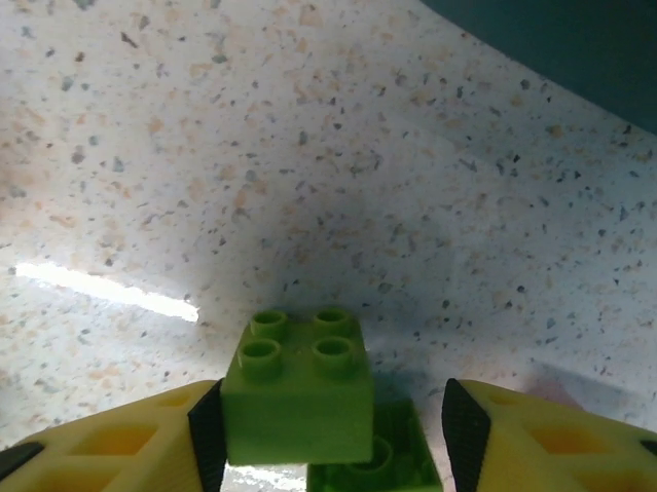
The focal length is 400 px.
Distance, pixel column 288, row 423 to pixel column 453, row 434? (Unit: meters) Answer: ~0.04 meters
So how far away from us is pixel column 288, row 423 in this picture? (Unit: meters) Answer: ~0.08 meters
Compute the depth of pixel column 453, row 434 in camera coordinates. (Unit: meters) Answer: ~0.08 meters
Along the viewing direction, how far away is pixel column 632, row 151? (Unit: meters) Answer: ~0.10 meters
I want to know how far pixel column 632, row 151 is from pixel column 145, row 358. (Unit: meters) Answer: ~0.14 meters
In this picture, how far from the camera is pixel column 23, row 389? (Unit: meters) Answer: ~0.11 meters
